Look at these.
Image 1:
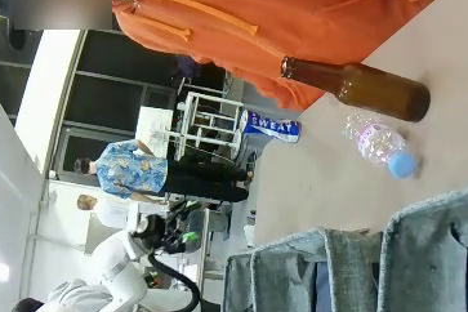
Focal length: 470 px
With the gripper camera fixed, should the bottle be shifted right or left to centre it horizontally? left
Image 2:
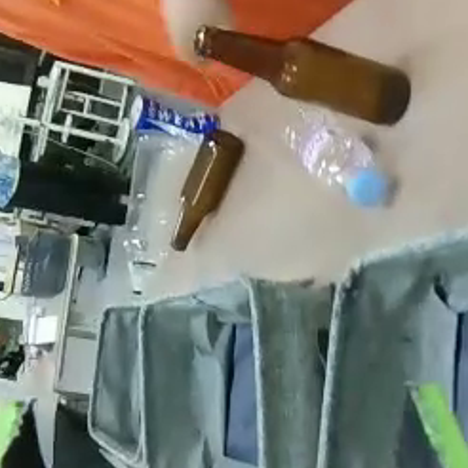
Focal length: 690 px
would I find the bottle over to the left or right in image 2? right
